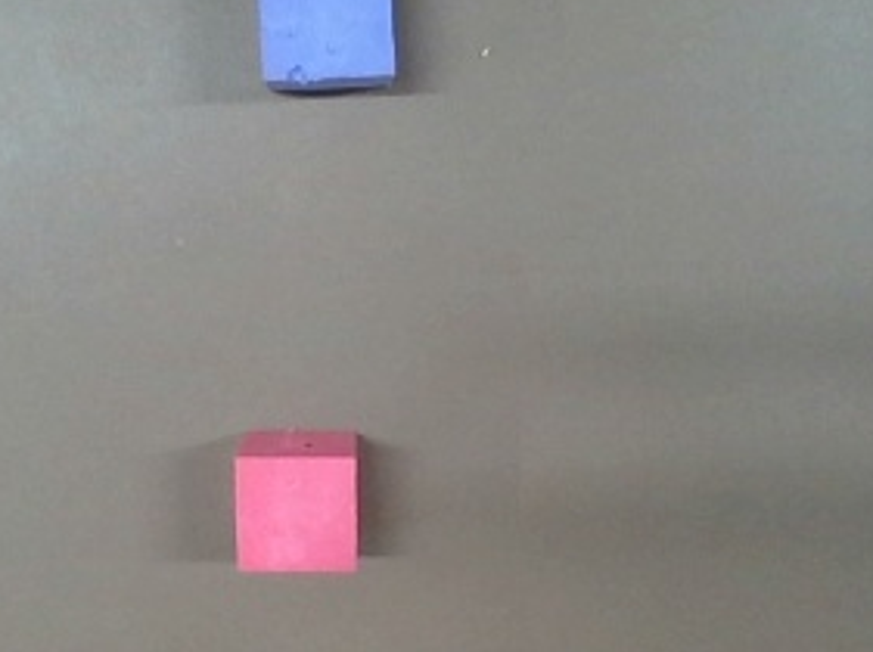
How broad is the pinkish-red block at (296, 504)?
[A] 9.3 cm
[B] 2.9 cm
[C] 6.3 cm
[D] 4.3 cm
C
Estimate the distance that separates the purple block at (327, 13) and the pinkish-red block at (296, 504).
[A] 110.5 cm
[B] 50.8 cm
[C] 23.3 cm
C
